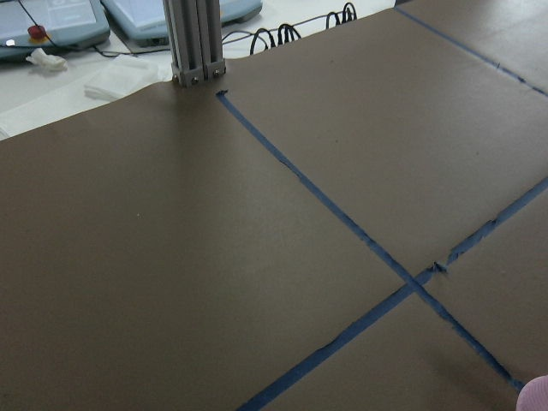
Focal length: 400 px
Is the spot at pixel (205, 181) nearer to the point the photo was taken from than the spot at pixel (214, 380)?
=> Nope
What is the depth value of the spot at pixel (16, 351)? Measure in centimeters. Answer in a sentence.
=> From the viewpoint of this photo, the spot at pixel (16, 351) is 31.5 cm away.
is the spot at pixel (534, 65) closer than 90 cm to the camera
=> Yep
